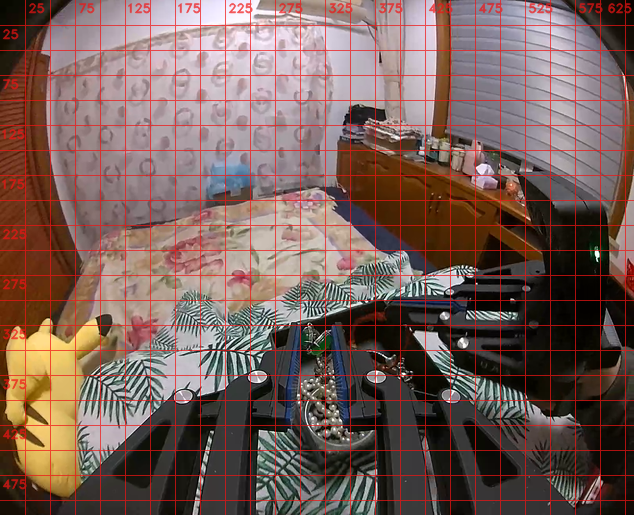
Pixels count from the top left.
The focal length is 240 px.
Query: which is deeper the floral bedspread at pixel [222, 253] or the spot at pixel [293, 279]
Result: the floral bedspread at pixel [222, 253]
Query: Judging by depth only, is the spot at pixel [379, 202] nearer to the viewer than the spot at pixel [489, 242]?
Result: no
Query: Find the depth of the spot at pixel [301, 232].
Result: 107 centimetres
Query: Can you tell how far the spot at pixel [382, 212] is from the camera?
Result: 179 centimetres
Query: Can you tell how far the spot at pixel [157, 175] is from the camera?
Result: 148 centimetres
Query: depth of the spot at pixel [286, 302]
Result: 68 centimetres
